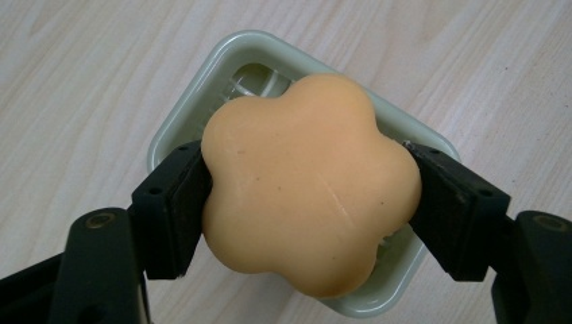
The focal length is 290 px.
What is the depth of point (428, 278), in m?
0.146
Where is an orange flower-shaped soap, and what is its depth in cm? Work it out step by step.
Pixel: (316, 192)
Edges: (311, 76), (311, 294)
Apparent size = 294 - 76 = 218 px
Real size ~ 6.0 cm
Distance from the camera = focal length * real size / apparent size = 290 * 6.0 / 218 = 8.0 cm
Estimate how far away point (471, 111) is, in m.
0.154
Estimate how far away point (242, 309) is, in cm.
14.8
